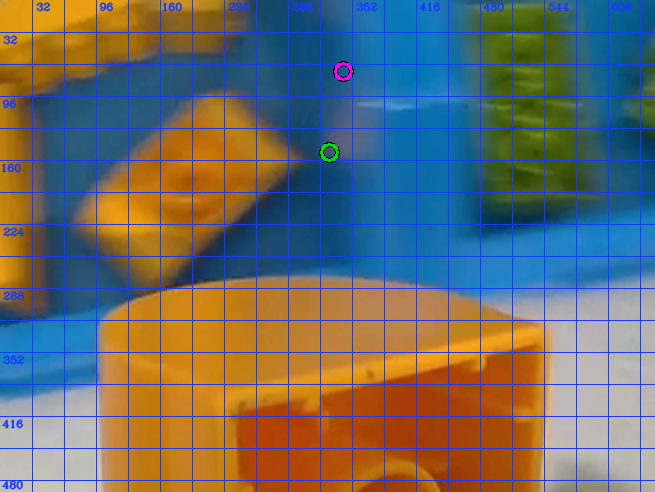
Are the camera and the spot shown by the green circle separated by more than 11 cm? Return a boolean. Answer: true
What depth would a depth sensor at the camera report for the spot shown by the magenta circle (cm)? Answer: ~20.3 cm
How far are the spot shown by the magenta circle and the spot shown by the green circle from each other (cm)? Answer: ~5.3 cm
